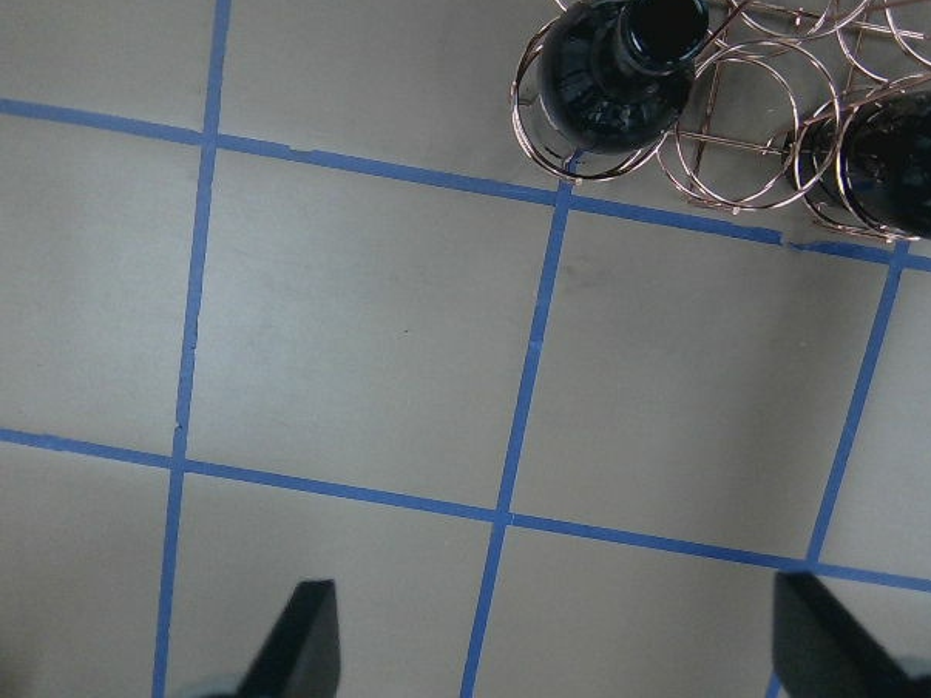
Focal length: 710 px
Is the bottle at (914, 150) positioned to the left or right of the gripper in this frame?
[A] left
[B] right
[B]
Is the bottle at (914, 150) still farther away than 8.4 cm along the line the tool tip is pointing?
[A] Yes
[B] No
[A]
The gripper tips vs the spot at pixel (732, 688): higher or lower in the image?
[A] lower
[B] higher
[B]
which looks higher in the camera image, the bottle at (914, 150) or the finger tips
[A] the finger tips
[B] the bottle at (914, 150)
[B]
